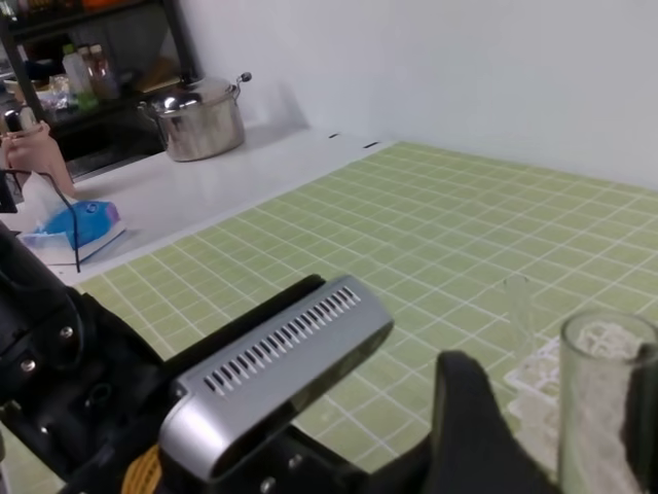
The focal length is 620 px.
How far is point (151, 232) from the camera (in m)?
1.060
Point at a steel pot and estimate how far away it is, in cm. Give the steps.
Position in the image: (197, 118)
Opposite edges: (193, 84), (214, 155)
Span in the image = sqrt((214 - 193)^2 + (155 - 84)^2) = 74 px
Real span: about 16.7 cm
Depth = focal length * real span / span in the image = 620 * 16.7 / 74 = 139.9 cm
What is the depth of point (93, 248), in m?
1.035
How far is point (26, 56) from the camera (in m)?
1.913
